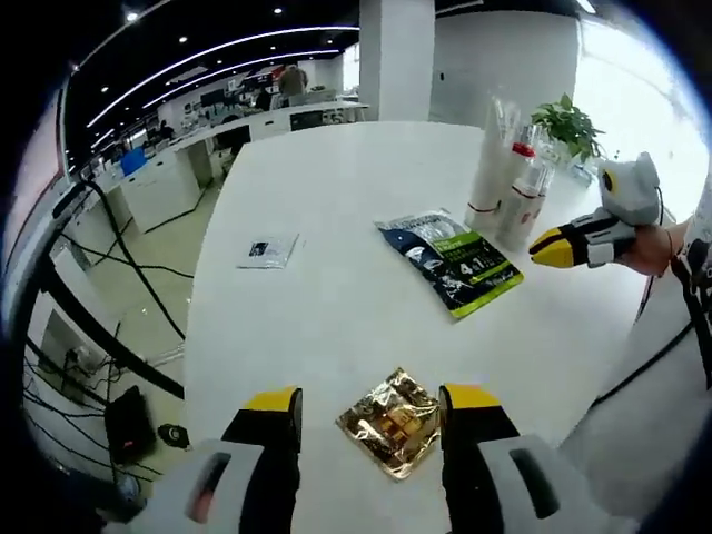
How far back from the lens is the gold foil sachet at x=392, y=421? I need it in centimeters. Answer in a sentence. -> The estimated depth of the gold foil sachet at x=392, y=421 from the camera is 13.8 centimeters.
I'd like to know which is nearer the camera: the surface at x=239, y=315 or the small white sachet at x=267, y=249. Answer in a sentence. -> Comparing the surface at x=239, y=315 with the small white sachet at x=267, y=249, the nearer to the camera is the surface at x=239, y=315.
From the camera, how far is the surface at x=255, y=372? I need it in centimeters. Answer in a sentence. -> The surface at x=255, y=372 sits 16.0 centimeters from the camera.
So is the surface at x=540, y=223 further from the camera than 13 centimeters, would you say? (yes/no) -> yes
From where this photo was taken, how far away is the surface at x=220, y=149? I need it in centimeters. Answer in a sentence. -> The range from the camera to the surface at x=220, y=149 is 219.7 centimeters.
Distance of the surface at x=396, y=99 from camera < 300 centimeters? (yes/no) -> yes
